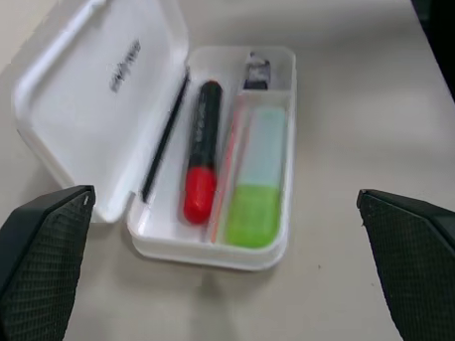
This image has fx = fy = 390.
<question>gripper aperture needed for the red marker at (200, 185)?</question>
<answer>Approximately 0.016 m.</answer>
